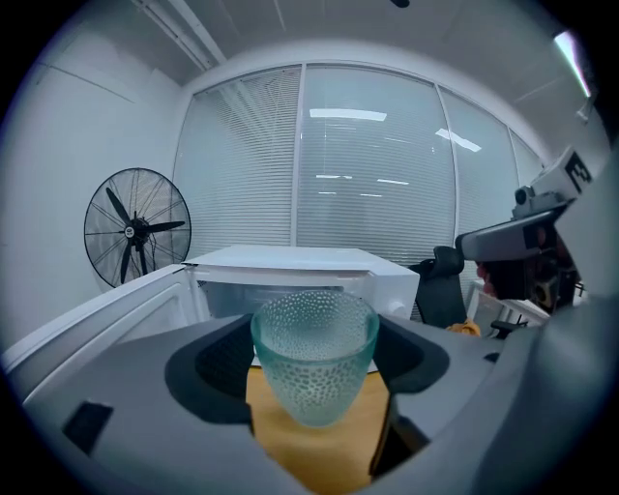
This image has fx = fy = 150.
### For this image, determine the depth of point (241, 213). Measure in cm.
About 86.6 cm.

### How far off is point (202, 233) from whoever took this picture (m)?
About 0.903 m.

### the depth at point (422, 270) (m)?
About 0.654 m.

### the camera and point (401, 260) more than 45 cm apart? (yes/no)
Yes.

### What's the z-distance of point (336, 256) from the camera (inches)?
About 14.1 in.

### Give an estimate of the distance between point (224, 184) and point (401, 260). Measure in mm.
About 1243 mm.

